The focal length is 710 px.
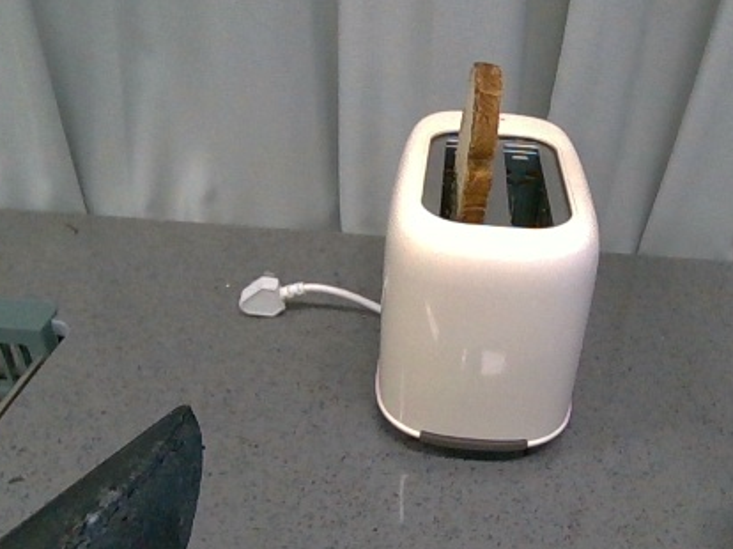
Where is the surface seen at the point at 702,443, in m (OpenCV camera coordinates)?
(0.236, 0.119, 0.474)

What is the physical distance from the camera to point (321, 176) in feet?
2.37

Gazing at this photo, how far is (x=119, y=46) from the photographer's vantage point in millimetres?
683

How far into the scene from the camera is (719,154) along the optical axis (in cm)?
62.6

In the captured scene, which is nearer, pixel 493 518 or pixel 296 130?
pixel 493 518

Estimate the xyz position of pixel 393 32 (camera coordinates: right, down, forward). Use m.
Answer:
(0.025, -0.212, 0.630)

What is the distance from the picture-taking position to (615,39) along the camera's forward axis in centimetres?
59.7

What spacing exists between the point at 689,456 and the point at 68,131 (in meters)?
0.64

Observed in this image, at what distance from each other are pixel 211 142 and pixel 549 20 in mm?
342

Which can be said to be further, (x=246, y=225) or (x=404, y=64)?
(x=246, y=225)

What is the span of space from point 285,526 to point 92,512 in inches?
14.38

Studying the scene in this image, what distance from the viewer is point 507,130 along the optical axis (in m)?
0.53

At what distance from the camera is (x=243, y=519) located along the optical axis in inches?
16.70

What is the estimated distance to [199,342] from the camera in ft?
1.89

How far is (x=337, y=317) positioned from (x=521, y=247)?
24.7cm

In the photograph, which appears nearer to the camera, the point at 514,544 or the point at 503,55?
the point at 514,544

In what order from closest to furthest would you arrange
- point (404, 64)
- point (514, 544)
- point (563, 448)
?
point (514, 544) < point (563, 448) < point (404, 64)

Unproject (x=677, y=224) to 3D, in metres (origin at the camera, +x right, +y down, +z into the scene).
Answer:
(0.304, -0.050, 0.670)

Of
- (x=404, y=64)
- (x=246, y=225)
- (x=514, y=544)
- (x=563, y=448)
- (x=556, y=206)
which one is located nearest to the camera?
(x=514, y=544)

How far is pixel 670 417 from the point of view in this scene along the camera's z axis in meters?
0.50

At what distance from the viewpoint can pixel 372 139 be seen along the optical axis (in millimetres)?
686

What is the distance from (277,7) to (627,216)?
15.11 inches

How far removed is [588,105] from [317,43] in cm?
25.3
